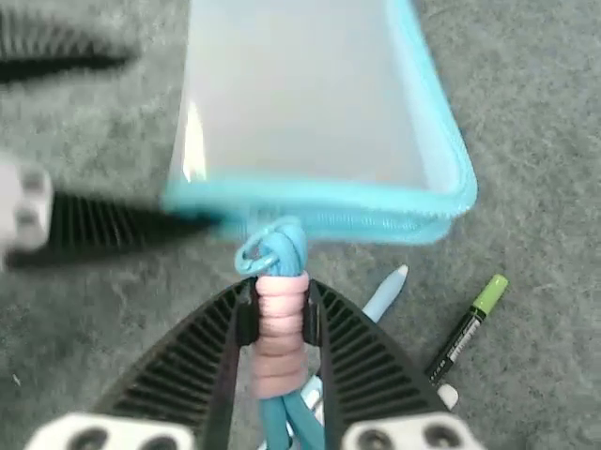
| the marker at x=467, y=327 distance from viewpoint | 247 millimetres |
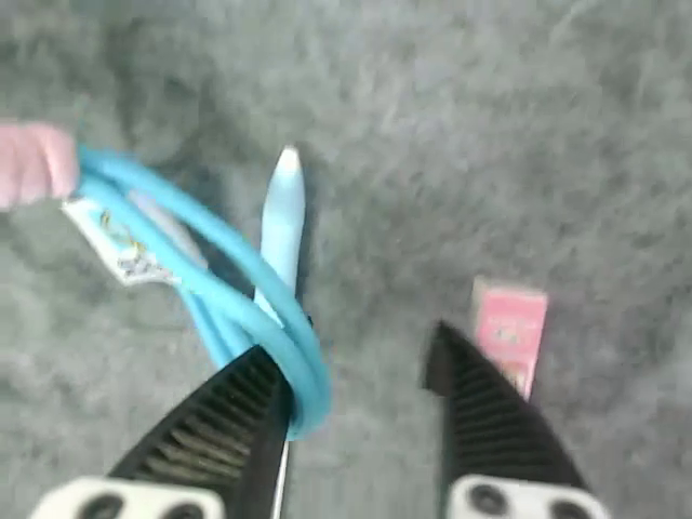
| pixel x=109, y=149 distance from viewpoint | 134 millimetres |
